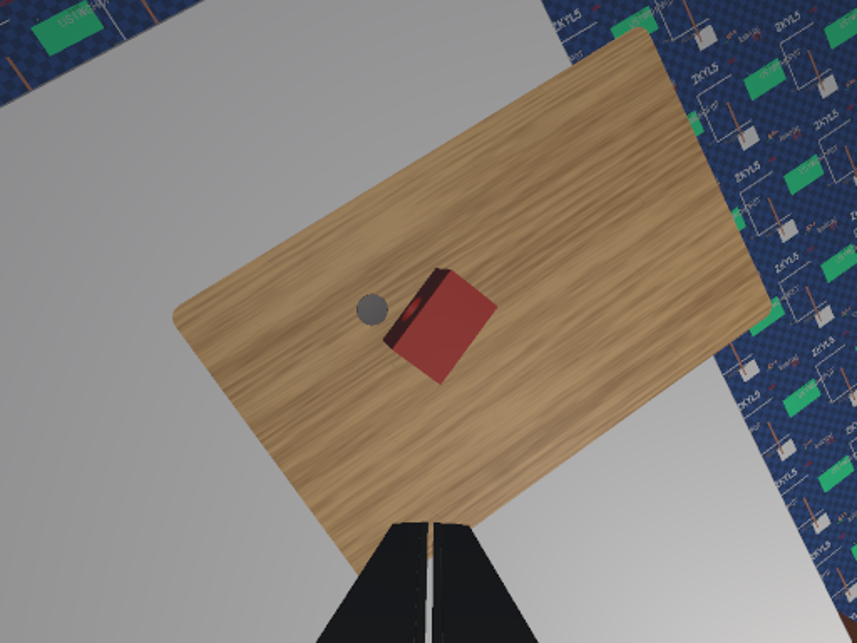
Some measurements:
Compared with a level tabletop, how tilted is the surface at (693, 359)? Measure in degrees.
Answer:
1°
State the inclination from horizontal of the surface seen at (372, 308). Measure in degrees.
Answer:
0°
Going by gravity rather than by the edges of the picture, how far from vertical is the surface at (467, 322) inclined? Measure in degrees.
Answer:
90°
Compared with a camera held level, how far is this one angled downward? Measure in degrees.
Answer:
76°
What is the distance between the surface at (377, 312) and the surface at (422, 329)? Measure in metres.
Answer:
0.050 m
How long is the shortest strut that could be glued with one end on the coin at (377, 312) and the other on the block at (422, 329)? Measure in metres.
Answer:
0.008 m
